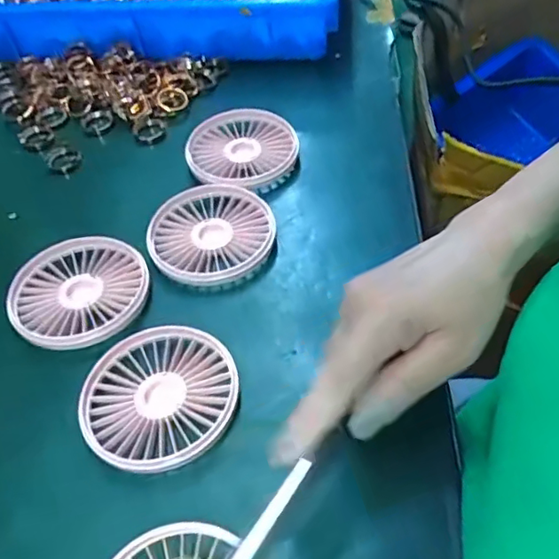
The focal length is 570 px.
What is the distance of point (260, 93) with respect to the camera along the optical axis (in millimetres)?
516

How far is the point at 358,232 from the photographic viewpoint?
0.409m

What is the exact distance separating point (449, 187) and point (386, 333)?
36.6 centimetres

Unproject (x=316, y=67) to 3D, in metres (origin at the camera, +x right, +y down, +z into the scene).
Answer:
(0.035, -0.200, 0.541)

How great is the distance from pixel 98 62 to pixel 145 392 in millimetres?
349

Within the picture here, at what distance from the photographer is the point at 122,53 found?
545mm

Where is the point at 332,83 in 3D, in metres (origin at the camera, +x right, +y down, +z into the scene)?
(0.049, -0.179, 0.523)

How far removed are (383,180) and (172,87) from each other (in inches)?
8.32

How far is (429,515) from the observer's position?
0.284 meters

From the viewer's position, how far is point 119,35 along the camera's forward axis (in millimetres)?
538

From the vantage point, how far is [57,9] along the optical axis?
1.691 ft

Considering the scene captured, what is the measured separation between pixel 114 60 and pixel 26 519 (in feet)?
1.324

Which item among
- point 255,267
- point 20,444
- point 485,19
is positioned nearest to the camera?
point 20,444

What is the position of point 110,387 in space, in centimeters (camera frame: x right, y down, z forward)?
(-9.9, 6.4, 34.4)

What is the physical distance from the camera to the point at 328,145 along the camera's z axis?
1.542 ft

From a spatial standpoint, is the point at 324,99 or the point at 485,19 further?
the point at 485,19

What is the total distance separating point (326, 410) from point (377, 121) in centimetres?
30.5

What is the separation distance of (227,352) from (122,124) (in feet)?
0.822

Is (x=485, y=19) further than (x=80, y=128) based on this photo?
Yes

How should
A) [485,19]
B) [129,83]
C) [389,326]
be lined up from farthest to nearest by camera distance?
[485,19], [129,83], [389,326]

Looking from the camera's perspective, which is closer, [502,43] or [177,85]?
[177,85]

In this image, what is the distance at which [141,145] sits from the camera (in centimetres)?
48.7

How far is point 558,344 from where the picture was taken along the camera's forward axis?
23.5 centimetres
